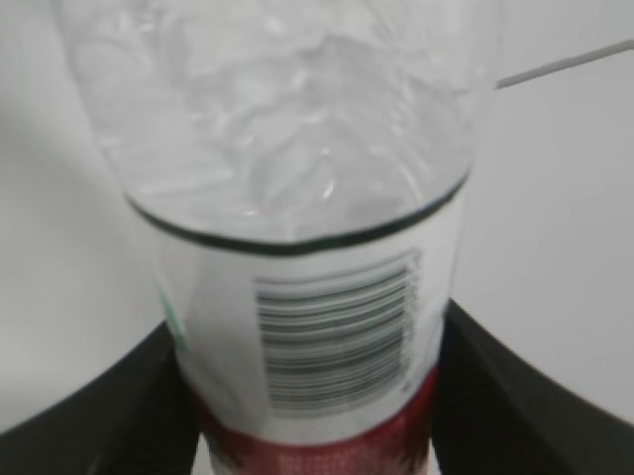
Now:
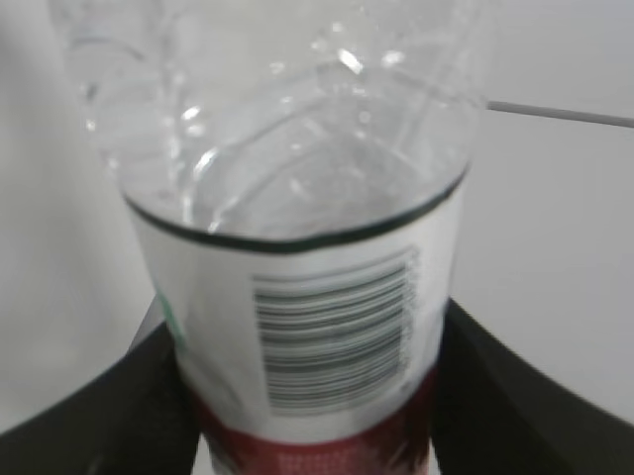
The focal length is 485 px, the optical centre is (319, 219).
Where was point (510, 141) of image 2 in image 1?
[564, 97]
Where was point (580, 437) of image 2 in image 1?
on the gripper
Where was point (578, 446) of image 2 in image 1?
on the gripper
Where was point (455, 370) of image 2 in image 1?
on the gripper
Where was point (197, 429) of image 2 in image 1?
on the gripper
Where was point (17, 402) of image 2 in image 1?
out of view
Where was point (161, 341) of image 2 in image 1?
on the gripper
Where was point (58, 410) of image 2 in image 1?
on the gripper
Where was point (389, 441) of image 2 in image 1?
on the gripper
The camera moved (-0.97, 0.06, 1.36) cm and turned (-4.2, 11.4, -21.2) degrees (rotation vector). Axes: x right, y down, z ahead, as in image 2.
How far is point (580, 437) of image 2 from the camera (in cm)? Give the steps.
Match in image 1: it moves with the camera, so can't triangulate
Depth ≈ 6.3 cm
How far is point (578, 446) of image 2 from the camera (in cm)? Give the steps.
Match in image 1: it moves with the camera, so can't triangulate
Depth ≈ 6.1 cm
